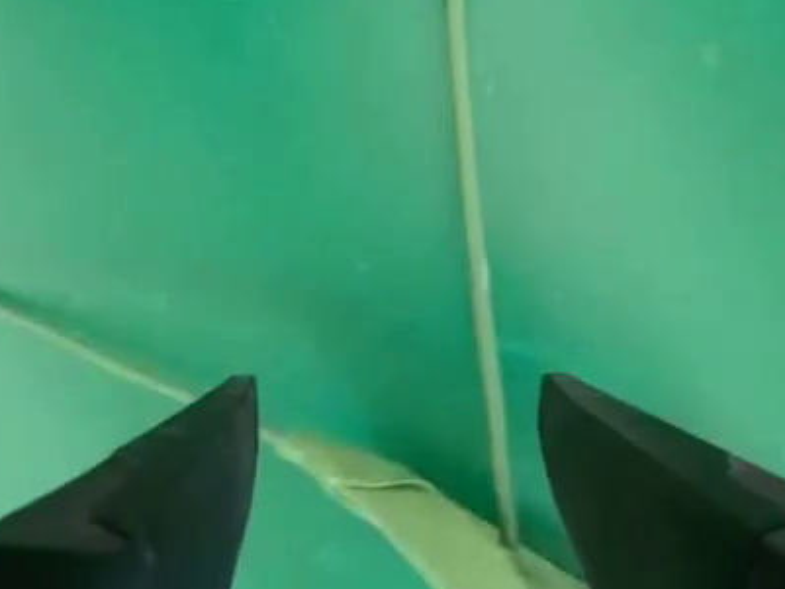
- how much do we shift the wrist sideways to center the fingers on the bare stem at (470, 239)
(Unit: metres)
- Right by 0.024 metres.
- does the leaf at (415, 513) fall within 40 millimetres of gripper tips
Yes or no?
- No.
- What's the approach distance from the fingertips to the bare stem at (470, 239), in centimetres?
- 7.3 centimetres.
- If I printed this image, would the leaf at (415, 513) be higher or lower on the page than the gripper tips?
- Lower.
